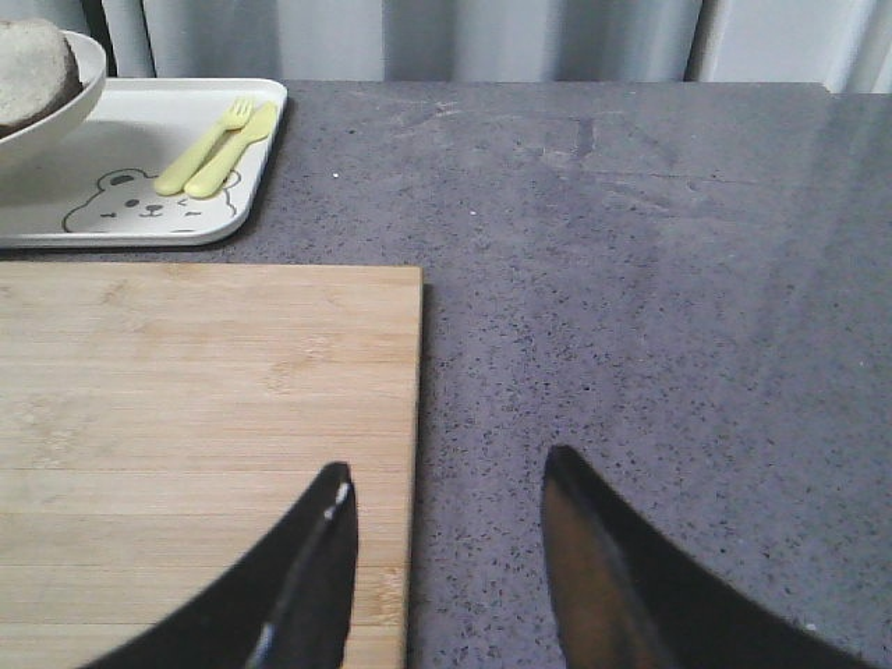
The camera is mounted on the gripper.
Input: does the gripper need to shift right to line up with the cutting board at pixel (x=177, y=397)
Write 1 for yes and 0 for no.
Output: 0
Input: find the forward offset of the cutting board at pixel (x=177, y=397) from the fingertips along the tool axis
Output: 7.7 in from the fingertips.
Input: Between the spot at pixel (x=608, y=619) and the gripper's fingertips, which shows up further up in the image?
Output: The gripper's fingertips are further up in the image.
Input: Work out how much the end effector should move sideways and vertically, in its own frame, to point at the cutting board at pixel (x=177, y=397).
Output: Shift 5.1 in to the left and 3.2 in down.
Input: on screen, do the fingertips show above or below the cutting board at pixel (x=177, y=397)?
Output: In the photo, the fingertips are below the cutting board at pixel (x=177, y=397).
